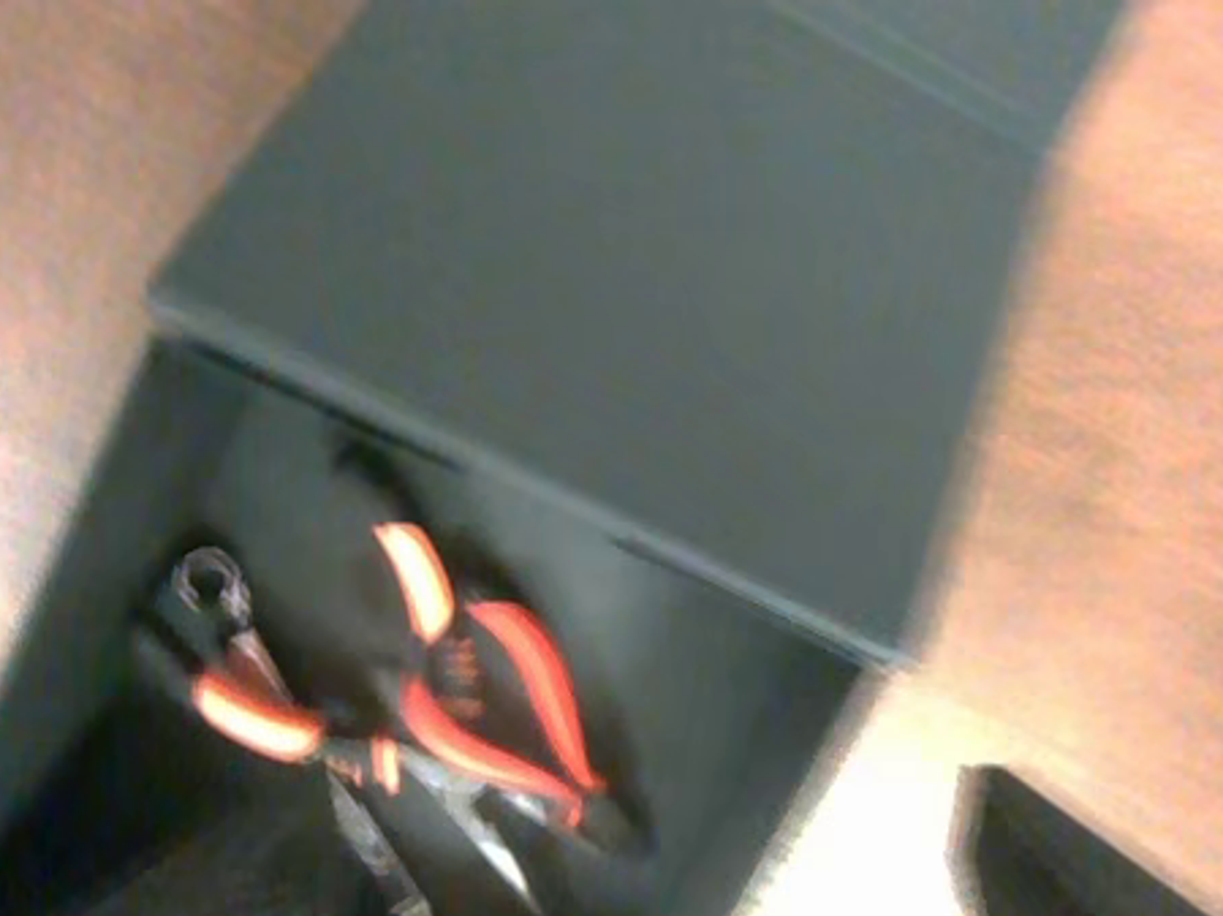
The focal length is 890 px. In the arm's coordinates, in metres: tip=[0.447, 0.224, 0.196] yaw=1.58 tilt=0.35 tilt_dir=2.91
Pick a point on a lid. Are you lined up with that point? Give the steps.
Lid: pixel (610, 232)
Spot straight below the gripper: (603, 538)
Gap right in the image ~ 0.001 m
Gap up in the image ~ 0.091 m
Image right, in the arm's axes = (cos(yaw), sin(yaw)) = (cos(1.58), sin(1.58)) = (-0.009, 1.000)
Image up, in the arm's axes = (-sin(yaw), cos(yaw)) = (-1.000, -0.009)
Move = gap right * image right + gap up * image up = 0.001 * (-0.009, 1.000) + 0.091 * (-1.000, -0.009) = (-0.091, 0.000) m
Target = tip + move = (0.447, 0.224) + (-0.091, 0.000) = (0.356, 0.224) m
Distance to move = sqrt((-0.091)**2 + 0.000**2) = 0.091 m
Lined up (within 0.02 m)? 0.091 >= 0.02, so no
